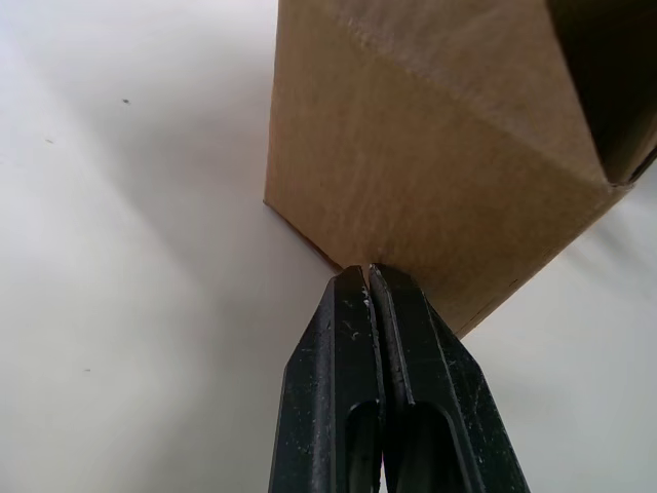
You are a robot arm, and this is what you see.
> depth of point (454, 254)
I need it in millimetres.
Somewhere near 79 mm.
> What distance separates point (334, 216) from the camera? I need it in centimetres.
Depth: 9.9 cm.
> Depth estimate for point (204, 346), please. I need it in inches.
The depth is 3.7 in.
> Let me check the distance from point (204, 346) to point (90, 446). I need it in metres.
That's roughly 0.029 m.
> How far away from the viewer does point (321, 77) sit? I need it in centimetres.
It's 7.6 cm away.
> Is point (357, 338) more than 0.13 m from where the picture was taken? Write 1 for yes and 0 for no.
0
